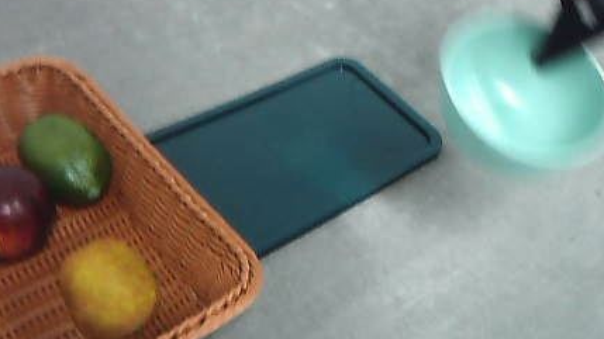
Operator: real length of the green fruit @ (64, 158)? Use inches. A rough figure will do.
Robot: Around 3 inches long.
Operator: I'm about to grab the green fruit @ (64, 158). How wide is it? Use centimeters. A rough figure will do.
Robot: I'd estimate 5 centimeters.
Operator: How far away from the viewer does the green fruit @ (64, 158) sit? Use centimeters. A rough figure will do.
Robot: The depth is 47 centimeters.
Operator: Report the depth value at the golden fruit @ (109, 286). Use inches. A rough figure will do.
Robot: 16 inches.
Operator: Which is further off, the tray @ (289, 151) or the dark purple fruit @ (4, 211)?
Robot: The tray, by depth.
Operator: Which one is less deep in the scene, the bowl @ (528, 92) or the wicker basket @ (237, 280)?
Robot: Should be the wicker basket.
